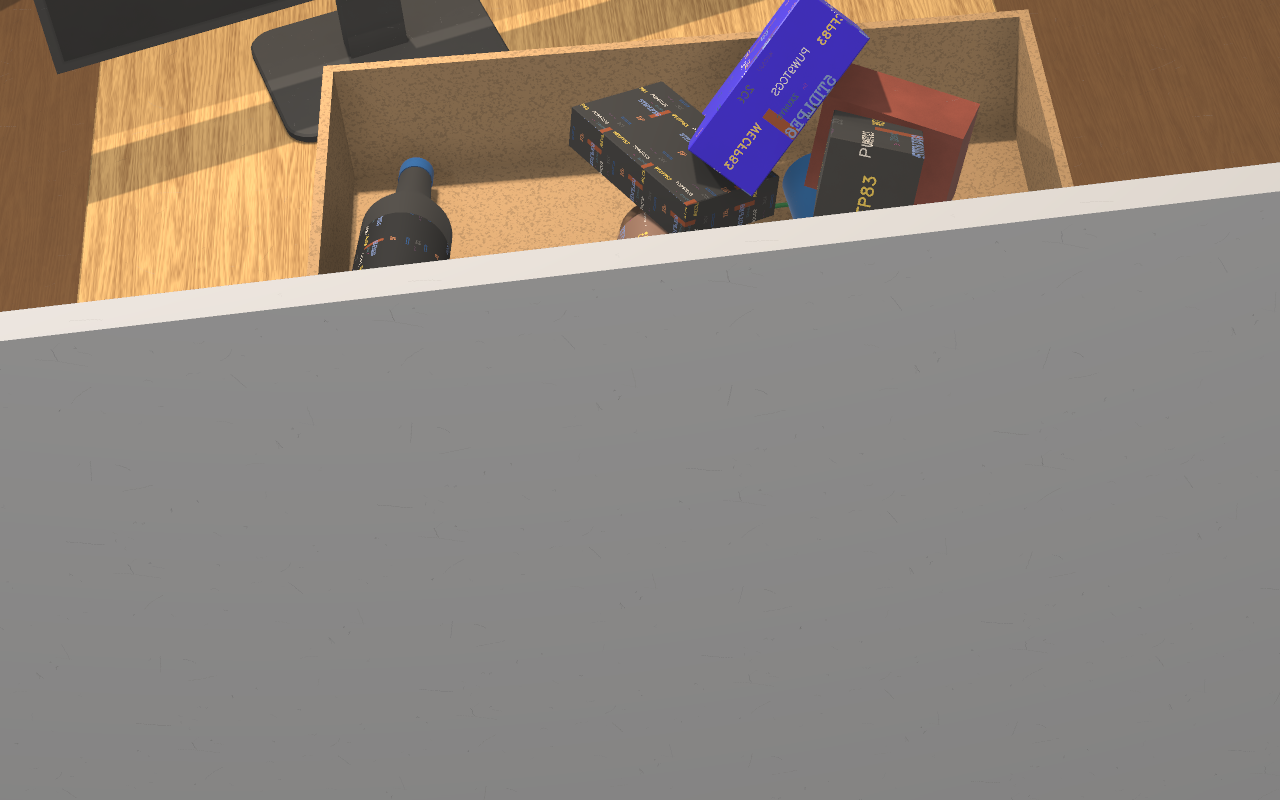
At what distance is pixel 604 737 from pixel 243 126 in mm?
943

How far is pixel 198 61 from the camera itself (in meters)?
2.198

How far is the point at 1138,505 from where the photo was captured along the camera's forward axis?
1264mm

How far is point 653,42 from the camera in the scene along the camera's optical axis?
197.9 centimetres

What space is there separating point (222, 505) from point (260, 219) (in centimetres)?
88.1

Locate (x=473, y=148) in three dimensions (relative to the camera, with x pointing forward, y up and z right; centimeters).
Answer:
(204.9, 22.1, -14.6)

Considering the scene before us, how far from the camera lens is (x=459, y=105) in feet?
6.605

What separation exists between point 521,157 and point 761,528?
2.874 feet

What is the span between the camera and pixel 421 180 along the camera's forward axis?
199.3 cm

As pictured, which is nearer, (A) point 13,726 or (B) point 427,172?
(A) point 13,726

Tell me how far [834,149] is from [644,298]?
0.639m

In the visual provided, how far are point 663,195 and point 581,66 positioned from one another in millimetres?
218

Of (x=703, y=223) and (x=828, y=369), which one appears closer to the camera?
(x=828, y=369)

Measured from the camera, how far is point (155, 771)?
1.351 metres

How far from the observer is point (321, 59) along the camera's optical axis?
2171mm

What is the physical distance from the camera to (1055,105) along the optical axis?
3023 millimetres

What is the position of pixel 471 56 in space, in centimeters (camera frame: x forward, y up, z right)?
(198.2, 29.2, -14.3)

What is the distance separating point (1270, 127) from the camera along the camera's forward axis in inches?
116.77

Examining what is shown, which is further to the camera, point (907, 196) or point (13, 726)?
point (907, 196)

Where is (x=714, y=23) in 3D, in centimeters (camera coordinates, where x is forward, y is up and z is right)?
(218.5, 35.2, 7.0)

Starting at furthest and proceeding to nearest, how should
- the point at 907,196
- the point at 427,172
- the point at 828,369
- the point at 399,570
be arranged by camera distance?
the point at 427,172, the point at 907,196, the point at 399,570, the point at 828,369

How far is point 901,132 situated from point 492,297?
752 millimetres

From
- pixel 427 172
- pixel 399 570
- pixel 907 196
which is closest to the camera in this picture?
pixel 399 570
